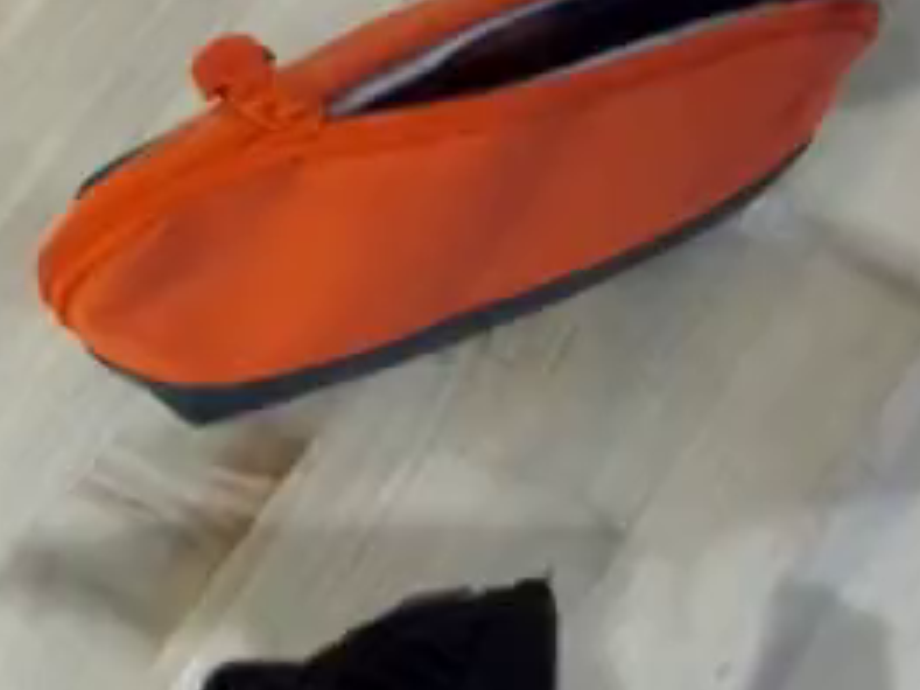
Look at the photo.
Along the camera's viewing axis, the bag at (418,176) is 287 millimetres out.
